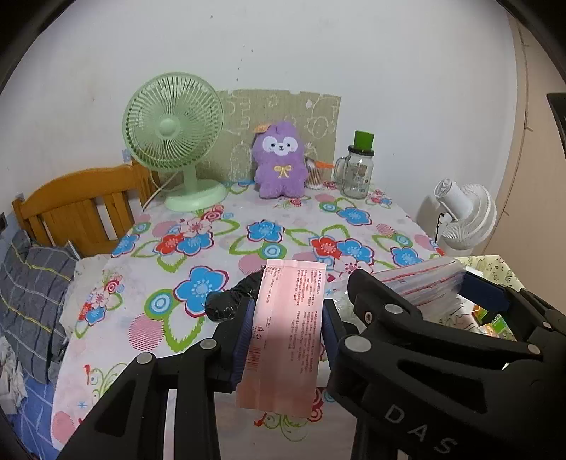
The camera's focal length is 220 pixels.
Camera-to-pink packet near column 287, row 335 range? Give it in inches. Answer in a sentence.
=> The depth of the pink packet near column 287, row 335 is 4.1 inches.
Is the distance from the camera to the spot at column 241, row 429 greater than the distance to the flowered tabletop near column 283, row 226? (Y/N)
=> N
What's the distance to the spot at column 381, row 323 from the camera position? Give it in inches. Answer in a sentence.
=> Measured from the camera, the spot at column 381, row 323 is 2.7 inches away.
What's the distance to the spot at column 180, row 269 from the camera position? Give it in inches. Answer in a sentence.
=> In camera coordinates, the spot at column 180, row 269 has a depth of 12.9 inches.
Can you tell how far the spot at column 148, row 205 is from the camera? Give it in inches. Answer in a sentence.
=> Looking through the camera, the spot at column 148, row 205 is about 20.0 inches away.
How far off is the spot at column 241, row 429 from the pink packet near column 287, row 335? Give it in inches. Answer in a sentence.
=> distance from the pink packet near column 287, row 335 to the spot at column 241, row 429 is roughly 5.9 inches
